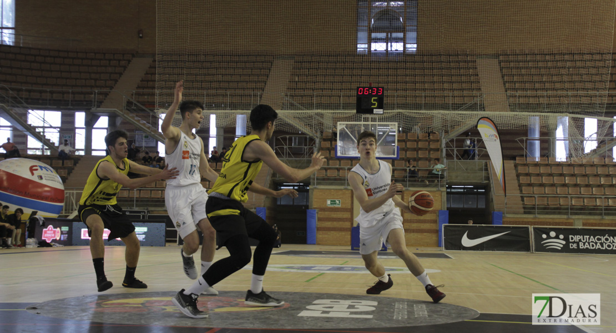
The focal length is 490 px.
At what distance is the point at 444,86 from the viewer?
85.0 ft

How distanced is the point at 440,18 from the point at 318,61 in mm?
7353

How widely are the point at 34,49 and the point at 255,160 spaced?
99.2ft

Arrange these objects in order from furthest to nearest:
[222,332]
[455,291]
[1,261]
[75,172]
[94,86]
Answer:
1. [94,86]
2. [75,172]
3. [1,261]
4. [455,291]
5. [222,332]

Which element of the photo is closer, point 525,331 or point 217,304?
point 525,331

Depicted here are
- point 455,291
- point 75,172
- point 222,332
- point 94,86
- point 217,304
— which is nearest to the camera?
point 222,332

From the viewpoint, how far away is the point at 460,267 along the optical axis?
9.50 m

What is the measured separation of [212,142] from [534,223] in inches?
680

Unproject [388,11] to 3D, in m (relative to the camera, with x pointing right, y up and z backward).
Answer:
(4.73, 9.15, -28.89)

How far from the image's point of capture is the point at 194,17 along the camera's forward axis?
28203 mm

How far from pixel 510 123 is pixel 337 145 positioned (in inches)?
327

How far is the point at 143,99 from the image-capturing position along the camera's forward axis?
27.5m

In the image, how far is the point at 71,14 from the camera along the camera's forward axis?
31094 mm

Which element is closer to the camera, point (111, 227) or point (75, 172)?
point (111, 227)

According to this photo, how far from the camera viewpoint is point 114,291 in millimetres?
5215

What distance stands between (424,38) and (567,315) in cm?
2607

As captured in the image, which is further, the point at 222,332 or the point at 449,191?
the point at 449,191

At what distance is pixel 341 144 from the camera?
805 inches

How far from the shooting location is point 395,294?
17.4ft

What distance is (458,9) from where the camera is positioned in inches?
1102

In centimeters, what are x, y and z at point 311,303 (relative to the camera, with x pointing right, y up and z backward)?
(3, -124, -445)

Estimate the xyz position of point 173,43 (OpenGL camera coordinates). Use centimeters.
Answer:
(-744, 682, -2720)

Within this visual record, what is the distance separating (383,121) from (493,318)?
19.1 metres
